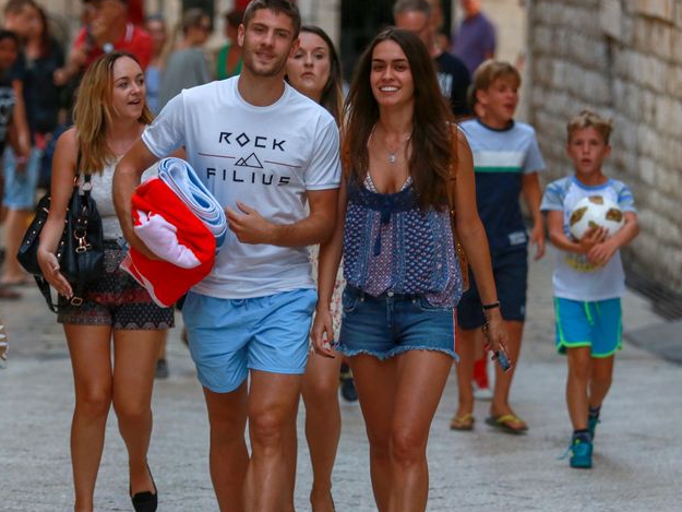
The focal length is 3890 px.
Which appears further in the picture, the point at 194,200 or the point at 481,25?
the point at 481,25

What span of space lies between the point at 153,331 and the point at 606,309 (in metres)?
3.83

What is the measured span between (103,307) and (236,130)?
194 cm

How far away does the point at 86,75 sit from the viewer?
14.1m

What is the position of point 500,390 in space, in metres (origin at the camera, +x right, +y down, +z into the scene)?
(0.75, 0.63, 18.20)

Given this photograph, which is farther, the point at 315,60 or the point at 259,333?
the point at 315,60

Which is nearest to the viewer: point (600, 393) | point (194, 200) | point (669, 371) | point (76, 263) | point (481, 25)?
point (194, 200)

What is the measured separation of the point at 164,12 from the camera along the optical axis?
46220 millimetres

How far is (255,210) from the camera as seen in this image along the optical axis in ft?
38.4

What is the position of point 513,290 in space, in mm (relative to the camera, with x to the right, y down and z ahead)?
(811, 164, 18296)

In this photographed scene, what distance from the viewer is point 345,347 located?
479 inches

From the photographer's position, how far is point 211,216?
11.3m

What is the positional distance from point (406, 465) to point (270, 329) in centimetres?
59

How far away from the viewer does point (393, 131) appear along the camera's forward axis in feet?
40.2

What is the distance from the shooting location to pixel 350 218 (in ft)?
40.1

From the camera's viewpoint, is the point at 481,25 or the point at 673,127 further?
the point at 481,25

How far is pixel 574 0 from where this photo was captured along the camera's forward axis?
3634 centimetres

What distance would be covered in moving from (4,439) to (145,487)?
3515 mm

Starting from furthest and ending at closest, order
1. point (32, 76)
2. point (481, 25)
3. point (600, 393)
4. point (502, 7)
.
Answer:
point (502, 7)
point (481, 25)
point (32, 76)
point (600, 393)

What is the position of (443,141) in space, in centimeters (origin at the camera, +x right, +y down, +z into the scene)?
(32, -36, 1209)

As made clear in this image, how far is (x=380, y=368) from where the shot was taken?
12.2m

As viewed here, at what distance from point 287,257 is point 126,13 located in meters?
11.9

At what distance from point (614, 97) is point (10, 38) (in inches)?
316
